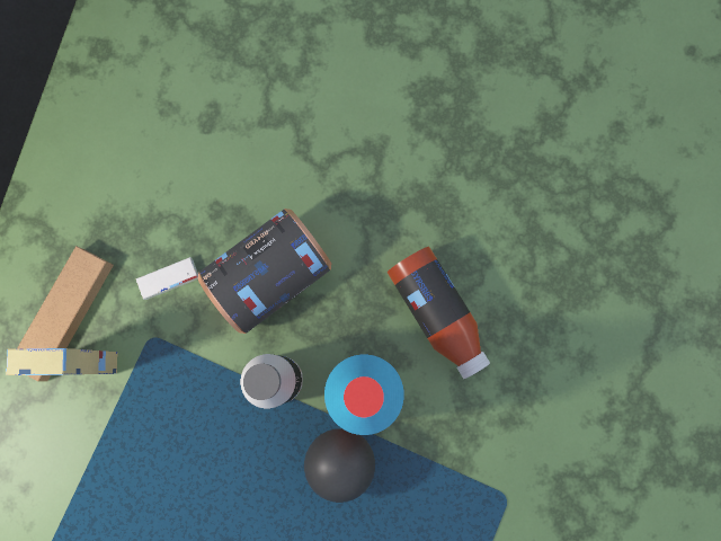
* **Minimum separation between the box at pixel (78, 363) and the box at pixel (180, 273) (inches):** 2.3
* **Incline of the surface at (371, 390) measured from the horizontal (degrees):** 0
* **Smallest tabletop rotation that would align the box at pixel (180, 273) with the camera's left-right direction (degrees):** 22
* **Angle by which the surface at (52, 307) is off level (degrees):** 0
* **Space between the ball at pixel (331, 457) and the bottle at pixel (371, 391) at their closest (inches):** 0.2
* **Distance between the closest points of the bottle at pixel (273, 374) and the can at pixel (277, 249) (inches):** 1.1
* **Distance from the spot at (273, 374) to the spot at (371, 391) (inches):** 3.9
